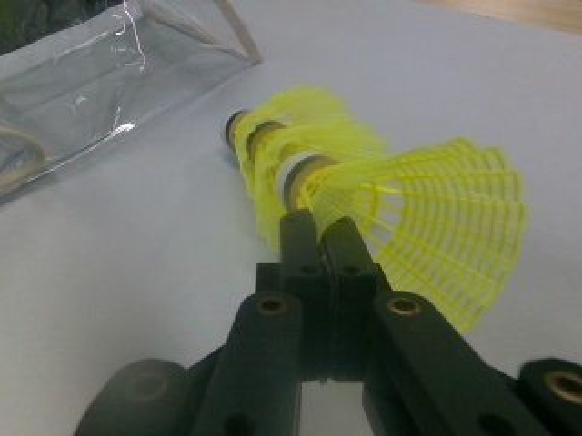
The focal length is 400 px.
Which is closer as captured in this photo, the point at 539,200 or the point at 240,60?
the point at 539,200

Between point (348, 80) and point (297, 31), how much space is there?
0.320ft

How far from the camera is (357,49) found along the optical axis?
309mm

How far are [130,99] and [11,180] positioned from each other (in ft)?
0.360

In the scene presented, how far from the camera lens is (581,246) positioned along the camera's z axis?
17.1 cm

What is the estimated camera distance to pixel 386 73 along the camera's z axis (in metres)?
0.281

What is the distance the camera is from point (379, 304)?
0.240 ft

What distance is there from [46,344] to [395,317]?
17.4cm

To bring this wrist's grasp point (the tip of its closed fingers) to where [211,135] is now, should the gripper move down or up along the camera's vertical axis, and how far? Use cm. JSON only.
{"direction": "up", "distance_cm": 6.2}

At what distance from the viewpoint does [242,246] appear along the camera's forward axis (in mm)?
198

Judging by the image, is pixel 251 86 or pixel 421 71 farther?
pixel 251 86

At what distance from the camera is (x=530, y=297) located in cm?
15.9

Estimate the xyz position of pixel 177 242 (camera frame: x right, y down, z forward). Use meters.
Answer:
(-0.060, 0.013, 0.206)

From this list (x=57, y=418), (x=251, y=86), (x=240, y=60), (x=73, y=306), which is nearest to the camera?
(x=57, y=418)

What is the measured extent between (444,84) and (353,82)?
0.060 m

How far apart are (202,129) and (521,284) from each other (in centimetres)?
20.8

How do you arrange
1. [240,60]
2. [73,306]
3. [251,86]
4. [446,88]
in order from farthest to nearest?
[240,60] > [251,86] > [446,88] > [73,306]

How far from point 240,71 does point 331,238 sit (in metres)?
0.256

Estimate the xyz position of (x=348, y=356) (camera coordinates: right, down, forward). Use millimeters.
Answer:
(12, 28, 80)

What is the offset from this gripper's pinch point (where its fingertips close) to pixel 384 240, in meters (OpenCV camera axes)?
(0.035, 0.003, 0.058)

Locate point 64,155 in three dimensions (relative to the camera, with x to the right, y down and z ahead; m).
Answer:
(-0.156, -0.043, 0.265)

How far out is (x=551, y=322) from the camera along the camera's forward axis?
0.152 m

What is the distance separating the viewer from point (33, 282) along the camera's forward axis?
7.96 inches

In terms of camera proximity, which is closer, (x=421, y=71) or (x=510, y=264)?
(x=510, y=264)

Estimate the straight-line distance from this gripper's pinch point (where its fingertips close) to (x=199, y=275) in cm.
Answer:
9.5

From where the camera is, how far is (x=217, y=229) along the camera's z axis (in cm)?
20.8

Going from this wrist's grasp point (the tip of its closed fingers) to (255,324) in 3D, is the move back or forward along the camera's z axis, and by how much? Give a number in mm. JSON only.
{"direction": "back", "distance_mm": 46}
